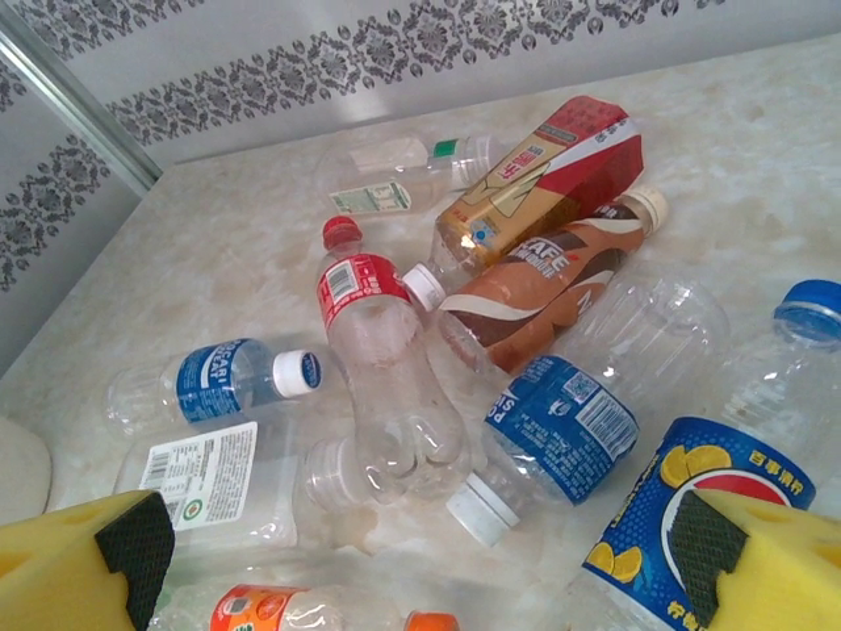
If a perception system reported the amber bottle seen at x=539, y=176's side relative to the gripper in the camera view without error, which side would it report, left or right?
Answer:
Right
Cropping away the upper part of the picture bit by bit, which of the amber bottle seen at x=539, y=176 or the white cap seen at x=484, y=510 is the last to remain?
Answer:
The white cap
